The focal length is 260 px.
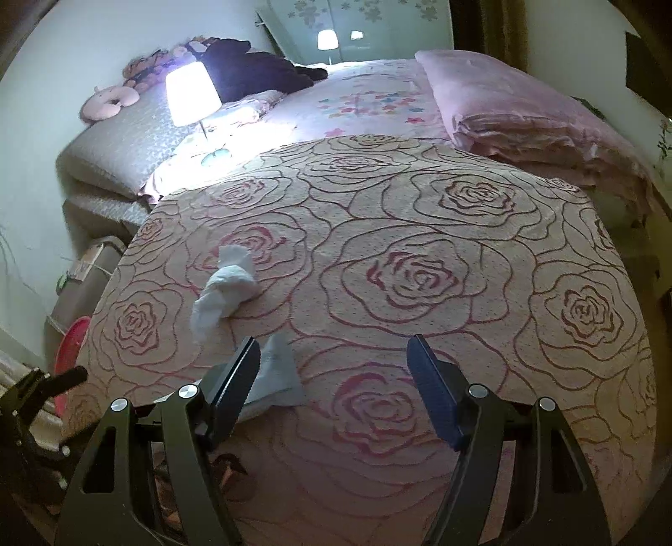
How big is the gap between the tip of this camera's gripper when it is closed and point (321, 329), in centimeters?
3.6

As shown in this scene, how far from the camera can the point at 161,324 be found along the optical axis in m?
0.188

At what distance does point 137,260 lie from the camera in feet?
0.815

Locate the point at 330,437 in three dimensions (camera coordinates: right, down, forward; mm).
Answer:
(-2, 89, 124)

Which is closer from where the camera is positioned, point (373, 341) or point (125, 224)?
point (373, 341)

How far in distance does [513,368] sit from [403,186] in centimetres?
18.7

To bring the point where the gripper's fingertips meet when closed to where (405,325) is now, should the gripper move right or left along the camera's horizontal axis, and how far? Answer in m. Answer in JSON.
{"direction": "right", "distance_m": 0.043}

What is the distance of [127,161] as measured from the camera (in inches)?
27.55

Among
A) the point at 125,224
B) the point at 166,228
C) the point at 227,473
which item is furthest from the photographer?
the point at 125,224

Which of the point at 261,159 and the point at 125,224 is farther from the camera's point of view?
the point at 125,224

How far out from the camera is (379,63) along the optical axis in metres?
1.425

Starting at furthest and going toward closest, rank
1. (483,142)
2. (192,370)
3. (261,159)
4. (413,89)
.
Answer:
1. (413,89)
2. (483,142)
3. (261,159)
4. (192,370)

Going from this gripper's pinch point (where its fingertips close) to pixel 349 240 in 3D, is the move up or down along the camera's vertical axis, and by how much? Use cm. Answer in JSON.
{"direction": "up", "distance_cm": 6.5}

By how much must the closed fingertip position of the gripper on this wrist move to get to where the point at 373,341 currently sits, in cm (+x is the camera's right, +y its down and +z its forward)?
(2.3, 0.3, 2.5)

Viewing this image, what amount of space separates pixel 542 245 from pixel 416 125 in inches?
23.68

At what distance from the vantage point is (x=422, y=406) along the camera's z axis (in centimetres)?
12.6

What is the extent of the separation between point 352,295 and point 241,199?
0.180m

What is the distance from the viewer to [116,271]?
0.247 m

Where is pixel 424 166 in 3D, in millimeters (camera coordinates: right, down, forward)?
(98, -118, 251)

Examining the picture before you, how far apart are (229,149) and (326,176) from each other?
2.298 feet

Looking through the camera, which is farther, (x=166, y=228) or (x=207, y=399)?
(x=166, y=228)

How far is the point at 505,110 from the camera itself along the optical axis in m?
0.421

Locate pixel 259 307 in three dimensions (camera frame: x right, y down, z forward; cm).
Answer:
(-5.4, 2.3, 18.2)

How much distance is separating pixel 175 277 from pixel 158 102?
128.7 cm

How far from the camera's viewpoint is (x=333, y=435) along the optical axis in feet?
0.409

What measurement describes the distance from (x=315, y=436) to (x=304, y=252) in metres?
0.136

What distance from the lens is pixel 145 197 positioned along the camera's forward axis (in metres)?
0.745
